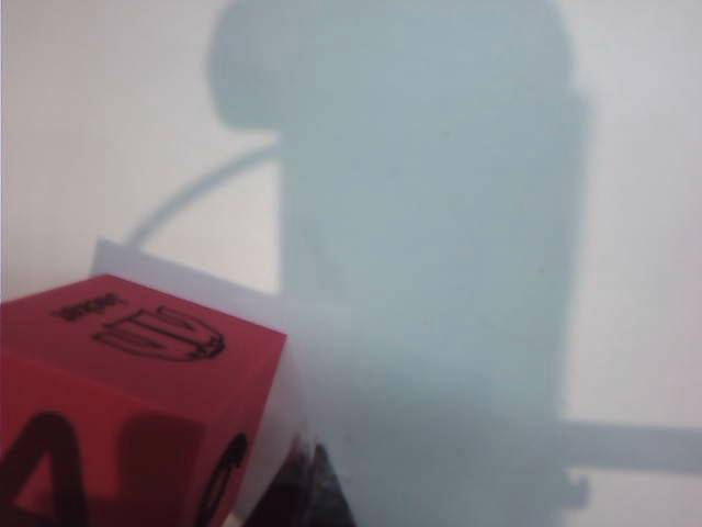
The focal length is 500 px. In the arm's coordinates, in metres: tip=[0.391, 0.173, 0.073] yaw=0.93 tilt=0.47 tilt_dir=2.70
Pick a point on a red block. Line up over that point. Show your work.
Red block: pixel (135, 387)
Spot straight below the gripper: (338, 391)
Gap right in the picture ≈ -0.028 m
Gap up in the picture ≈ 0.017 m
Picture right, in the arm's axes = (cos(yaw), sin(yaw)) = (cos(0.93), sin(0.93)) = (0.598, 0.802)
Picture up, in the arm's axes = (-sin(yaw), cos(yaw)) = (-0.802, 0.598)
Move = gap right × picture right + gap up × picture up = -0.028 × (0.598, 0.802) + 0.017 × (-0.802, 0.598) = (-0.030, -0.012) m
Goal = tip + move = (0.391, 0.173) + (-0.030, -0.012) = (0.361, 0.161) m
Length of the move = √((-0.030)² + (-0.012)²) = 0.032 m
Already lined up (within 0.02 m)? 0.032 ≥ 0.02, so no
